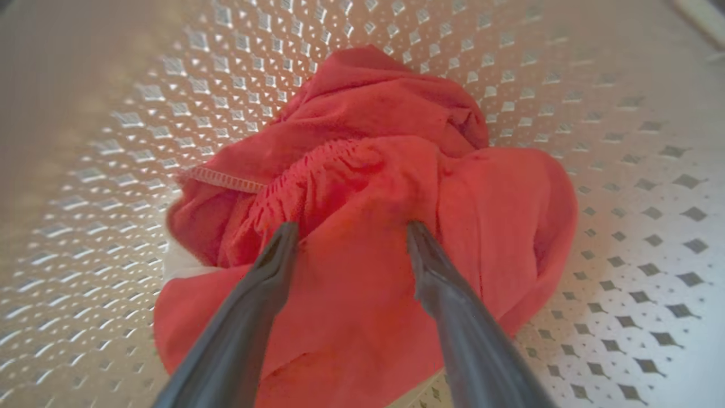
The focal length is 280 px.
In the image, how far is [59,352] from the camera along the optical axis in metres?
0.126

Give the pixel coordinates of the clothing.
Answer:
[367, 170]

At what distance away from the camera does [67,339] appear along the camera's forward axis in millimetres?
129
